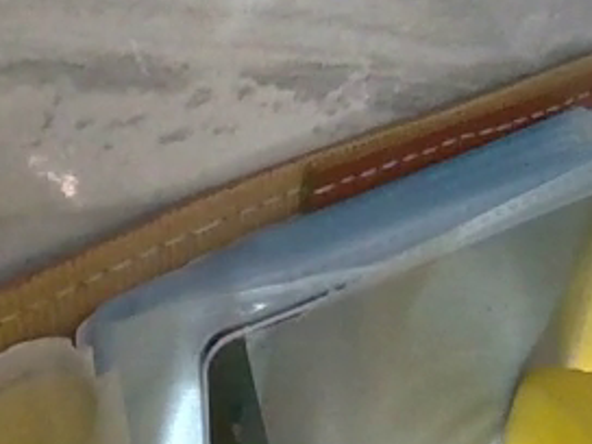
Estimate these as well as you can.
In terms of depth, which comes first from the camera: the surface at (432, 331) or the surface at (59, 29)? The surface at (59, 29).
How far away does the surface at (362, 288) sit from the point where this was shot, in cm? 8.8 centimetres.
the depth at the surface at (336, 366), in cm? 9.0 centimetres.
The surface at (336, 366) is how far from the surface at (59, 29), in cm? 4.5 centimetres.
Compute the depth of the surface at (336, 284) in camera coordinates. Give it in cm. 8.6 centimetres.
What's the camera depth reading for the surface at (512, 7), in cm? 10.3 centimetres.
